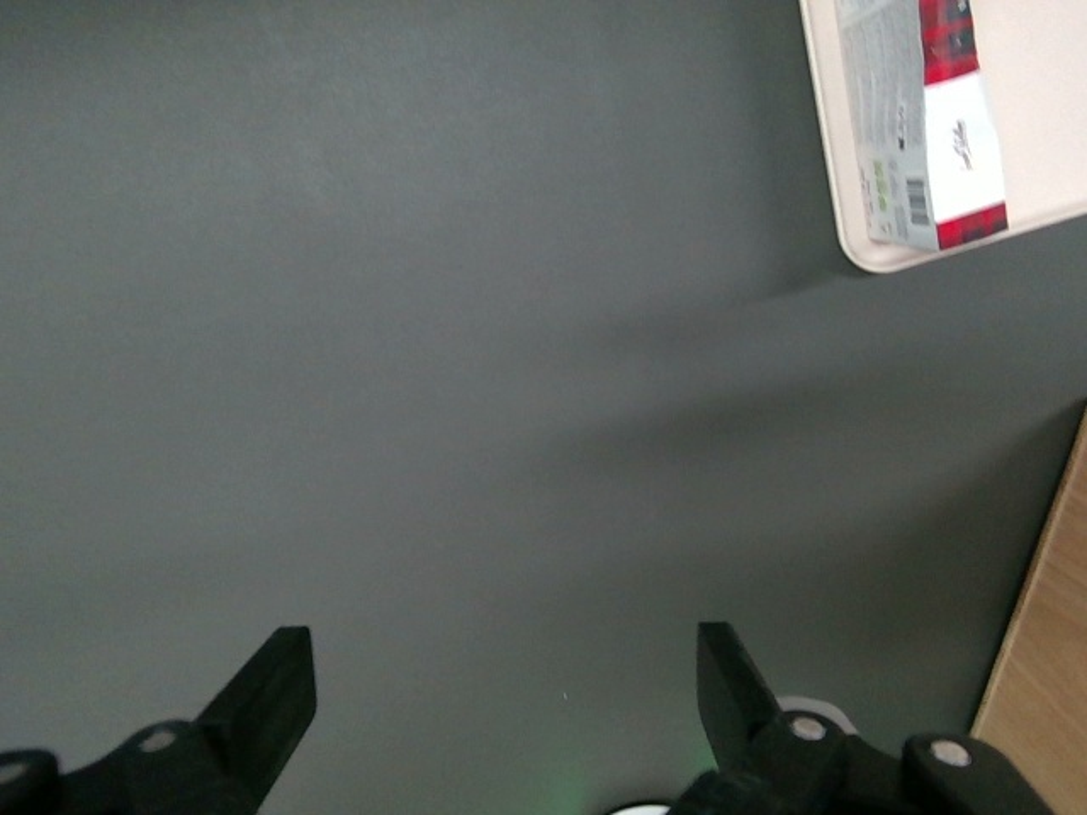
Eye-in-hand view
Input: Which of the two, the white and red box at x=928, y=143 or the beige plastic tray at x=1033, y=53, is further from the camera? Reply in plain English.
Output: Between the beige plastic tray at x=1033, y=53 and the white and red box at x=928, y=143, the one that lies farther from the camera is the beige plastic tray.
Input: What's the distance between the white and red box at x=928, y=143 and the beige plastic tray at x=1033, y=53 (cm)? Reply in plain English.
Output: From the white and red box at x=928, y=143 to the beige plastic tray at x=1033, y=53 it is 13.4cm.
